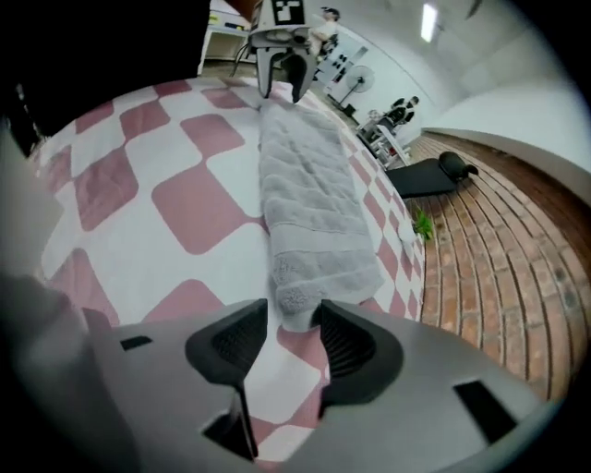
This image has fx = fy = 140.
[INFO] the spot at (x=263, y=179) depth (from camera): 6 in.
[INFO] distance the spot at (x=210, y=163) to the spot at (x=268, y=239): 4 in.
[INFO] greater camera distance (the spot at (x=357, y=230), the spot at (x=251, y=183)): The spot at (x=357, y=230).
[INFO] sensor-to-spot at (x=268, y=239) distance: 5 in.
